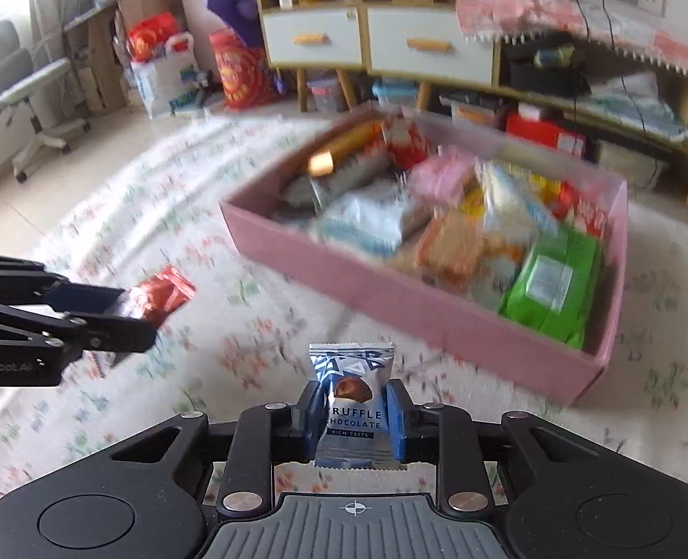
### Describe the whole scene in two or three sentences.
A pink box packed with colourful wrapped items sits on a white cloth with a floral pattern, and a black gripper in front of it holds a small blue and silver packet. Another black gripper reaches in from the left with a red and silver wrapper. Behind the cloth there are white drawers, some bags on the floor and part of an office chair.

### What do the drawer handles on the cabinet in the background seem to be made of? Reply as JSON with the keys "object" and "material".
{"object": "drawer handles", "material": "wood"}

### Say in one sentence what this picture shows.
A black gripper holds a small packet over a floral cloth, in front of a pink box full of wrapped items.

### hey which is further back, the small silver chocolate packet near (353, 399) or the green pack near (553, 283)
green pack

